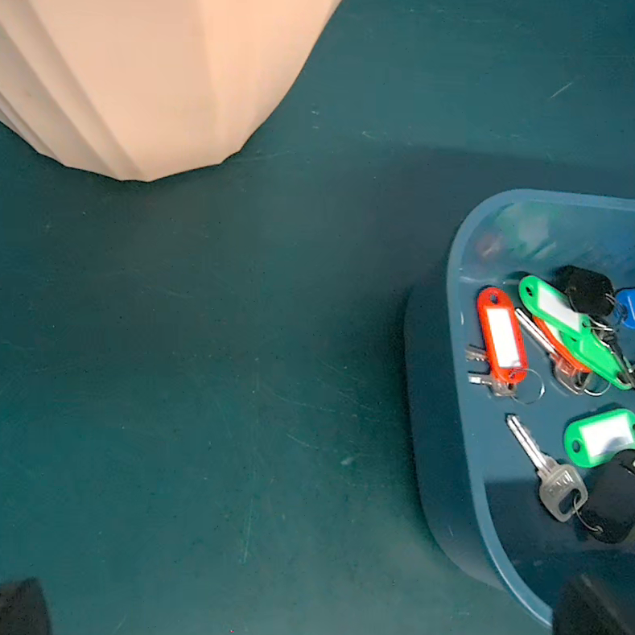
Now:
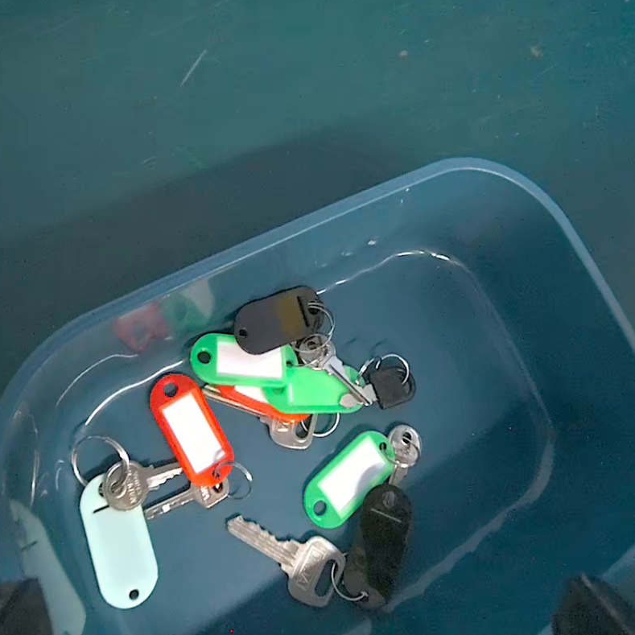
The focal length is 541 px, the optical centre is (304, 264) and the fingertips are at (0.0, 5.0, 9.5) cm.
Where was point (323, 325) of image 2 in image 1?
[613, 314]
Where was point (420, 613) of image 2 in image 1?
out of view
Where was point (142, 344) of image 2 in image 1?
[486, 253]
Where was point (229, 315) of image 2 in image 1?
[553, 270]
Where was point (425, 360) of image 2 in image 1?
out of view
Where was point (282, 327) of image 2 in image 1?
[586, 299]
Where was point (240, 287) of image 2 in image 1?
[567, 250]
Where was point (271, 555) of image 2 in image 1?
[533, 460]
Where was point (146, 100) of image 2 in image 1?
[524, 95]
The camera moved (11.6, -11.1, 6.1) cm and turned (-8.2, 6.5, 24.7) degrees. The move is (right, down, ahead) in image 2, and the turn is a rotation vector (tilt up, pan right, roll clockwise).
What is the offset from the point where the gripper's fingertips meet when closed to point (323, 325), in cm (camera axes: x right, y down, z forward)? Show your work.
In image 1: (613, 314)
Lens distortion: small
Without the rotation = (613, 314) rotated by (8.2, -6.5, -24.7) degrees = (518, 123)
Parallax in y = 123 - 325 = -202 px
Pixels from centre = 123 - 264 = -141 px
Depth = (focal length × move down - pixels from centre × move ahead) / parallax = (541 × (-11.1) - (-141) × 6.1) / (-202) = (-6005.1 - (-860.1)) / (-202) = -5145 / (-202) = 25.5 cm
Right of the camera ≈ 0.9 cm
Down from the camera ≈ 2.7 cm
Offset = (right, down, depth) - fingertips = (0.9, 2.7, 25.5) - (0.0, 5.0, 9.5) = (0.9, -2.3, 16.0) cm
Between the fingers? no
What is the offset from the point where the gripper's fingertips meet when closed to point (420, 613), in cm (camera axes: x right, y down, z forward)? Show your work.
In image 1: out of view, so can't triangulate
Depth by eye ≈ 23.0 cm
Right of the camera ≈ 5.0 cm
Down from the camera ≈ 13.9 cm
Offset = (right, down, depth) - fingertips = (5.0, 13.9, 23.0) - (0.0, 5.0, 9.5) = (5.0, 8.9, 13.5) cm
Between the fingers? no
